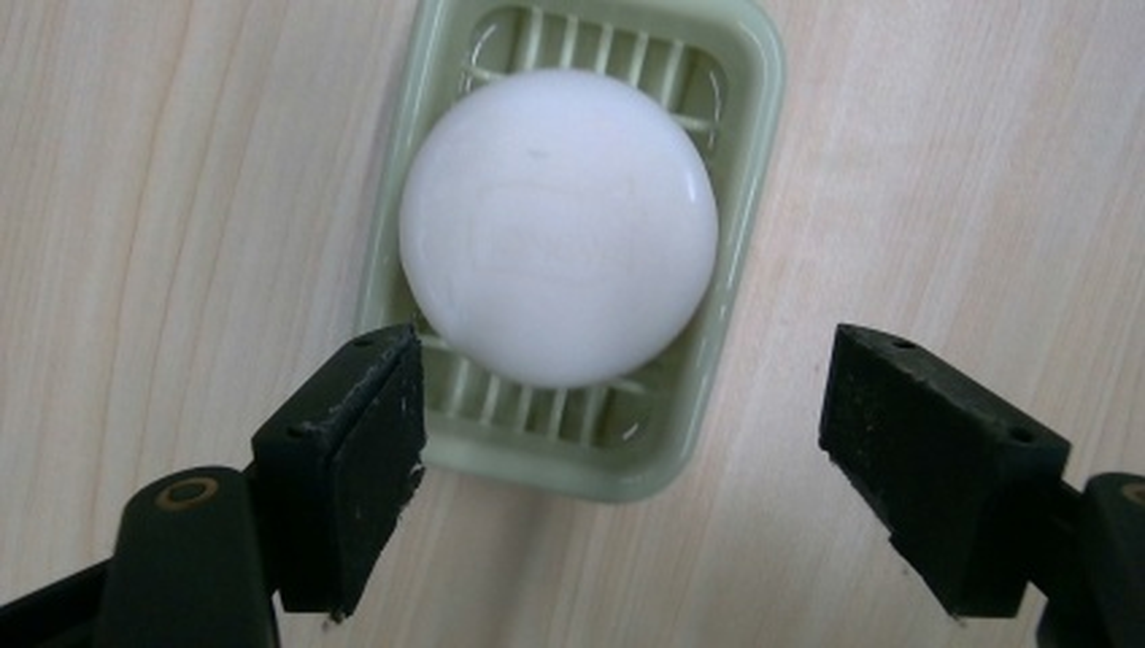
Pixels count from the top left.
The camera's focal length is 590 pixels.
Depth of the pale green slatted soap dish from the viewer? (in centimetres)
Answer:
The camera sees the pale green slatted soap dish at a depth of 14.4 cm.
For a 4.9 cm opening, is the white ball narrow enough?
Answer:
No
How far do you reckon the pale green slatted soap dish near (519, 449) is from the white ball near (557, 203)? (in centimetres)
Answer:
The distance separating the pale green slatted soap dish near (519, 449) and the white ball near (557, 203) is roughly 6.1 cm.
